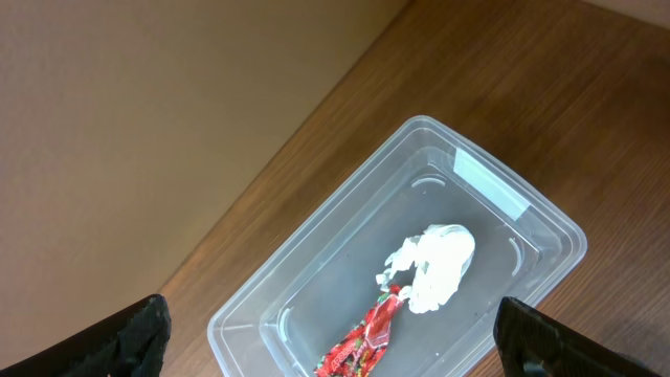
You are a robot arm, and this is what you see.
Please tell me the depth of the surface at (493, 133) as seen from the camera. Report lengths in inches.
16.0 in
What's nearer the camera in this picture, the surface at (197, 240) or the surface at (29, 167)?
The surface at (29, 167)
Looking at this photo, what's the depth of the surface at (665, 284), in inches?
12.3 in
